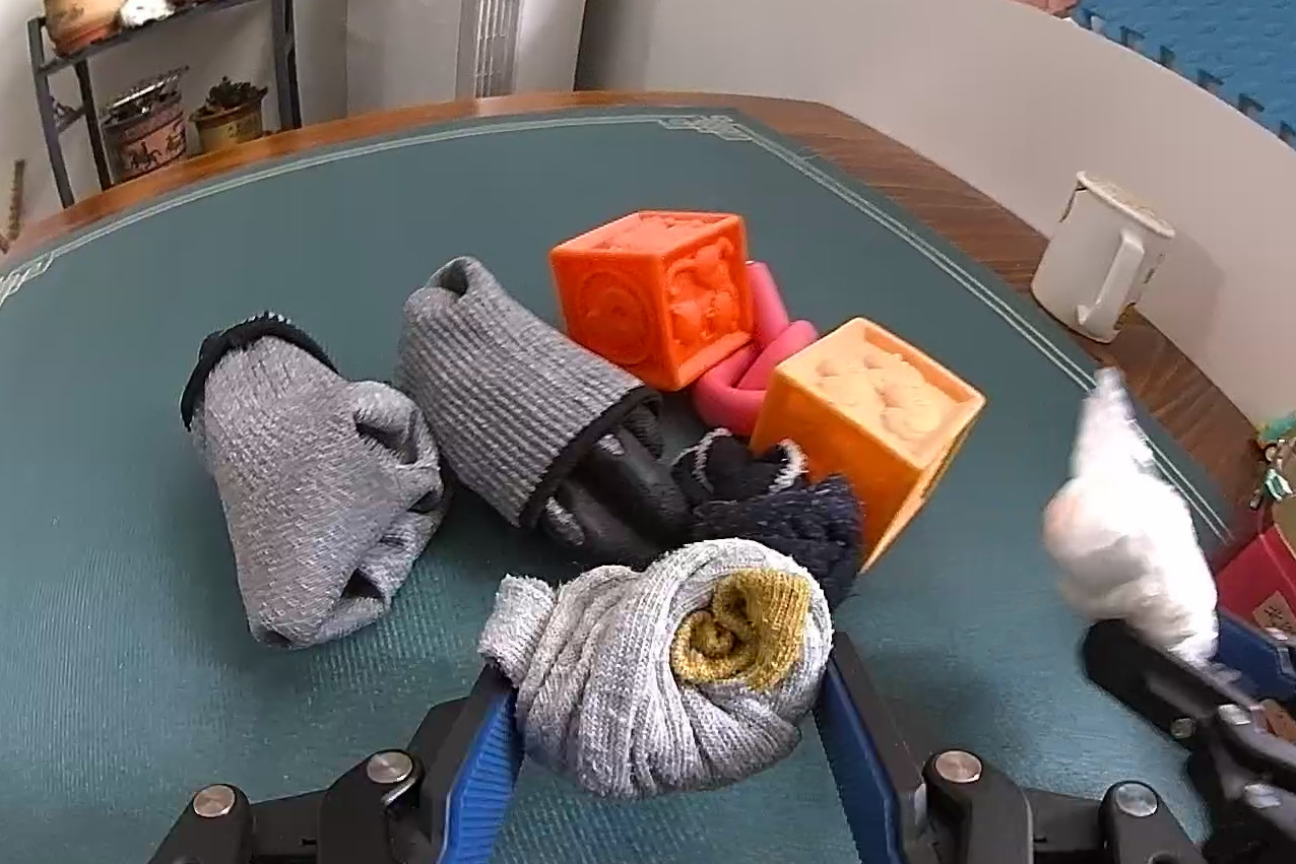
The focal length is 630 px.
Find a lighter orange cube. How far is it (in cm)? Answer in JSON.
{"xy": [870, 412], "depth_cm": 17.8}
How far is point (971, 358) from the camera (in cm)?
30.7
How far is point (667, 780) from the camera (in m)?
0.094
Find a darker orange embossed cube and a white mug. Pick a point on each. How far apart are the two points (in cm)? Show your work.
Darker orange embossed cube: at (651, 288), depth: about 20.4 cm
White mug: at (1108, 243), depth: about 31.6 cm
Gap across the image: about 30.8 cm
Depth gap = 31.6 - 20.4 = 11.2 cm
Straight-line distance = sqrt(gap across the image^2 + depth gap^2) = sqrt(30.8^2 + 11.2^2) = 32.8 cm
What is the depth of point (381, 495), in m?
0.151
